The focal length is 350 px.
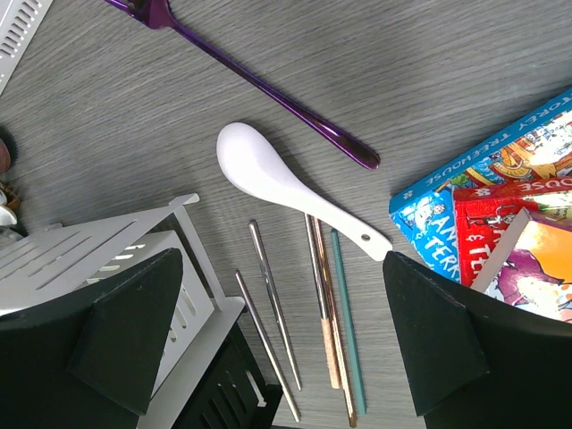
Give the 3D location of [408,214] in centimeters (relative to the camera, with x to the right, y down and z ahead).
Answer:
(6.8, 0.0, 19.6)

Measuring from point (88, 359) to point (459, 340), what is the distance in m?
0.09

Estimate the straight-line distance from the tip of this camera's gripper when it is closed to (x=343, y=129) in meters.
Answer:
0.10

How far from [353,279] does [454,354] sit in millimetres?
171

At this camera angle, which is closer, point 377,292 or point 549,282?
point 549,282

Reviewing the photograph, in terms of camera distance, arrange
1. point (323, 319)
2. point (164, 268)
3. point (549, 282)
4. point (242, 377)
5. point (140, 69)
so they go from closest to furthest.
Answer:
1. point (164, 268)
2. point (549, 282)
3. point (140, 69)
4. point (323, 319)
5. point (242, 377)

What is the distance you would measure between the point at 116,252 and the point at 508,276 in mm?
202

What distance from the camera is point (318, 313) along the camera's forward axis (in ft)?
0.93

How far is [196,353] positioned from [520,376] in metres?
0.23

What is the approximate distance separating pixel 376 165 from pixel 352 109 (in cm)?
3.6

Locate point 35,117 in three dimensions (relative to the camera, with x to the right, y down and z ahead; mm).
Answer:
(-207, -79, 284)

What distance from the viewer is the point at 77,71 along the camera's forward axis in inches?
9.85

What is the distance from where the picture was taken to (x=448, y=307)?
90 millimetres

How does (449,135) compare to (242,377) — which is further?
(242,377)

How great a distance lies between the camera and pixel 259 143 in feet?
0.71

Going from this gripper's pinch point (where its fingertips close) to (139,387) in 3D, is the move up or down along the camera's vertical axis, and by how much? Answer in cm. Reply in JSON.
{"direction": "down", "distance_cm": 3.6}

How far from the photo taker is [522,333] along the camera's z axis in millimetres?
63

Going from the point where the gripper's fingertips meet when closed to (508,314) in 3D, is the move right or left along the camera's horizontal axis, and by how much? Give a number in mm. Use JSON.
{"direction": "right", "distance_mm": 54}

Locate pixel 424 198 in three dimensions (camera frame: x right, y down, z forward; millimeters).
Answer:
(75, -8, 189)

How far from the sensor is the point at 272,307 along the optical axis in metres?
0.29

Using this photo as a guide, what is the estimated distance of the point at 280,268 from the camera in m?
0.27

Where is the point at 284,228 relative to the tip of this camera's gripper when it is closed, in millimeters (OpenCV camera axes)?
(1, -8, 106)

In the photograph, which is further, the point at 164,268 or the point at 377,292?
the point at 377,292

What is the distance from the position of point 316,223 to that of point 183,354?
13.4cm

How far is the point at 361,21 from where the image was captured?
0.18 meters

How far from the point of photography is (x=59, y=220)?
335 millimetres

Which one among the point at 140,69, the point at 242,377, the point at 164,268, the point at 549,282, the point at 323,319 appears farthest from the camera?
the point at 242,377
